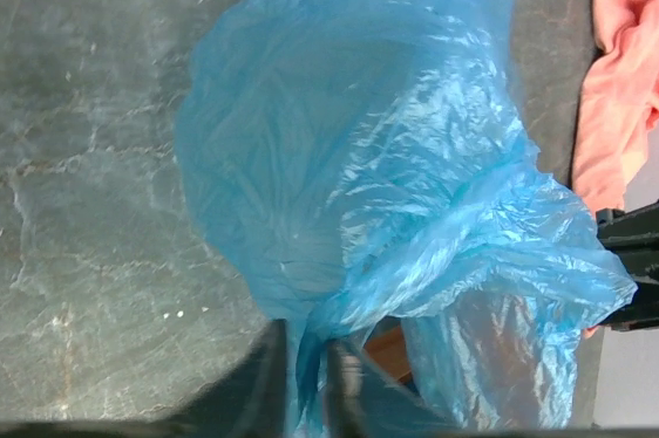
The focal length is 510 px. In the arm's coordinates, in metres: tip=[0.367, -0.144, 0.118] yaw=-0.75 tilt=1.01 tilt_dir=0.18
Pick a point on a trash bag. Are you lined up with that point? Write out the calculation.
Trash bag: at (374, 200)
Where the gripper would land, going straight down: (140, 284)
Offset right in the picture ≈ 0.017 m
Offset up in the picture ≈ 0.038 m
Picture right, in the arm's axes = (cos(yaw), sin(yaw)) = (cos(-0.75), sin(-0.75)) = (0.732, -0.682)
Picture up, in the arm's axes = (-sin(yaw), cos(yaw)) = (0.682, 0.732)
Move = offset right * picture right + offset up * picture up = 0.017 * (0.732, -0.682) + 0.038 * (0.682, 0.732) = (0.038, 0.016) m
Goal = tip + move = (0.367, -0.144) + (0.038, 0.016) = (0.405, -0.128) m
Length of the move = sqrt(0.038^2 + 0.016^2) = 0.041 m
Lined up (within 0.02 m)? 0.041 >= 0.02, so no
